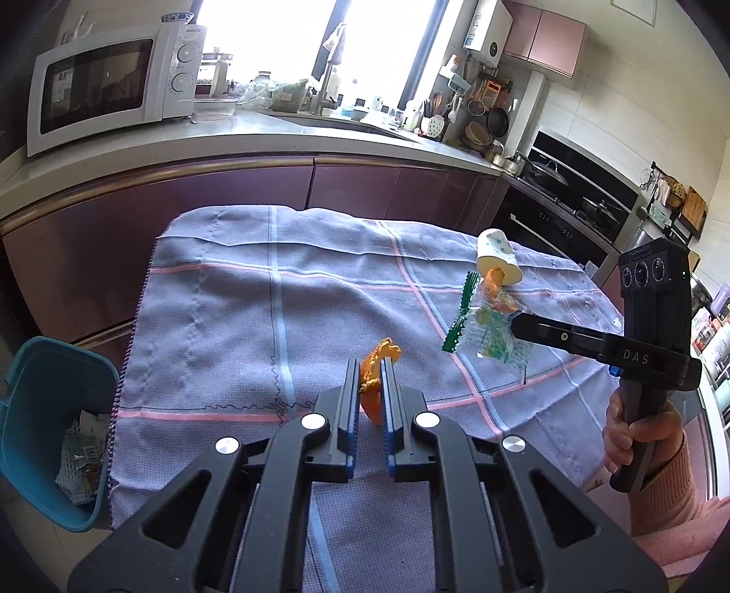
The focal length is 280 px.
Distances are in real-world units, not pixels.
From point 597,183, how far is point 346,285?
208.8 cm

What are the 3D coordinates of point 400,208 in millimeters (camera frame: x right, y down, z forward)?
(116, -309, 969)

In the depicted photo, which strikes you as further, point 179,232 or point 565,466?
point 179,232

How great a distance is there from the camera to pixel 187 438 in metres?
0.129

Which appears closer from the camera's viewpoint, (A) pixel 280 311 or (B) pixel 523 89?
(A) pixel 280 311

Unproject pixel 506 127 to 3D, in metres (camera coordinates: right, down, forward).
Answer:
(1.068, -1.291, 1.694)

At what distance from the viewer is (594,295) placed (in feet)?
1.801

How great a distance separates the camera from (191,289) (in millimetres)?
217

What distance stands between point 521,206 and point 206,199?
1637mm

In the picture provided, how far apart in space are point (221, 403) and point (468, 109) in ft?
7.400

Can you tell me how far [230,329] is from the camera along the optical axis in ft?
0.668

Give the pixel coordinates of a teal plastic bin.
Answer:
(49, 433)

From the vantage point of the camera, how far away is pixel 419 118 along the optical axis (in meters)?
1.479

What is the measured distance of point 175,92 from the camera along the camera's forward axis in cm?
39.0

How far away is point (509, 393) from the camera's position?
241 millimetres

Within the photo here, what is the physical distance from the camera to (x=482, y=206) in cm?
157.5

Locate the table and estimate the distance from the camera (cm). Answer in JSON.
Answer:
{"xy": [219, 319], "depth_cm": 20.7}

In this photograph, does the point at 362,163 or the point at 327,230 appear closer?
the point at 327,230

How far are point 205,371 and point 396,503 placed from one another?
15.5cm
